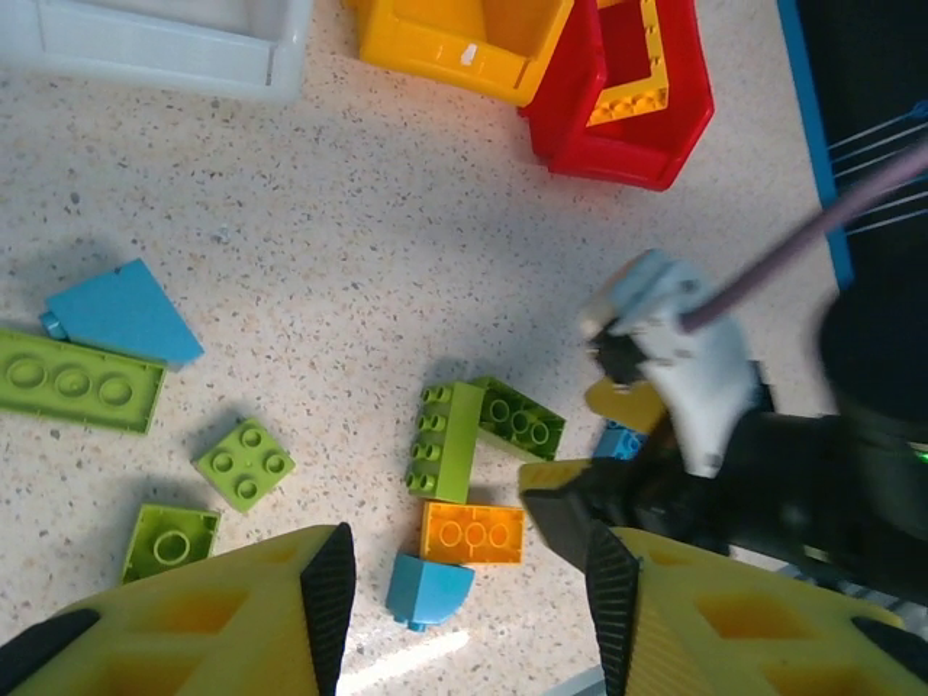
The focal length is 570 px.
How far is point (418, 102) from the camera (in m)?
0.363
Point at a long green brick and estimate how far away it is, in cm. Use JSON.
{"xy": [445, 442], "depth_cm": 29.8}
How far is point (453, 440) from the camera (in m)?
0.301
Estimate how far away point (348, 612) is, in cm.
9.1
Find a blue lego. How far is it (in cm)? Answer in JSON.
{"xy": [118, 312], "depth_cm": 22.7}
